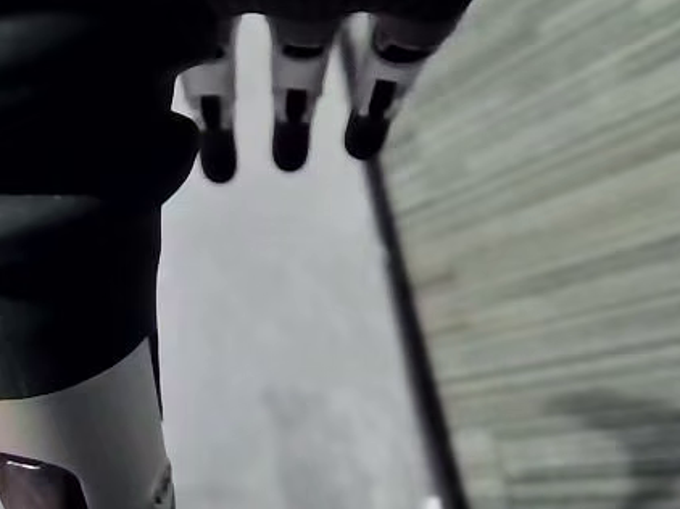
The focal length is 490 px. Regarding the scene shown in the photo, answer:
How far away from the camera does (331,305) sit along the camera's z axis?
0.569 meters

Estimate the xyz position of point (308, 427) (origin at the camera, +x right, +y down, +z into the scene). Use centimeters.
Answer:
(-3.2, 17.3, 48.6)

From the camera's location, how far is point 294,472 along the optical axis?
454 mm

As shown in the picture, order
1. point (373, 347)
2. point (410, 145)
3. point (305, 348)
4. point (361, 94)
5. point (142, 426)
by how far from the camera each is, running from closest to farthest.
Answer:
point (142, 426), point (361, 94), point (305, 348), point (373, 347), point (410, 145)

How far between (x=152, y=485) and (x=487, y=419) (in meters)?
0.583

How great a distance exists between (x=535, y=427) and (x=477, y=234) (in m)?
0.240

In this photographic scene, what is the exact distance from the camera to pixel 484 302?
63.6cm

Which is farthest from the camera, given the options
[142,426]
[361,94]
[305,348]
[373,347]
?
[373,347]

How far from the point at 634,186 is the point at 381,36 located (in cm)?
53.8

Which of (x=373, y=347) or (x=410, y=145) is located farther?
(x=410, y=145)

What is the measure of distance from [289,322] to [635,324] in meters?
0.356

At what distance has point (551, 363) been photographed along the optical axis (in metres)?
0.575

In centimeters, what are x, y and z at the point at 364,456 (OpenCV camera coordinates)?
(2.7, 22.0, 53.8)

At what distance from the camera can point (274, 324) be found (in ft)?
1.609

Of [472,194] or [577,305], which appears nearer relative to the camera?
[577,305]

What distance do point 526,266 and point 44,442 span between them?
0.599m

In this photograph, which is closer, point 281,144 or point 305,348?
point 281,144

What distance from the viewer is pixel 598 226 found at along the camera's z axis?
56.3cm

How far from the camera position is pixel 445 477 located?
2.062 feet

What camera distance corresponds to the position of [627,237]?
544mm

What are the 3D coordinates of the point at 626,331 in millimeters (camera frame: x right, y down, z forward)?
(296, 79, 534)

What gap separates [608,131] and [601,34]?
0.394 ft

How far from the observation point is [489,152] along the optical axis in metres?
0.659
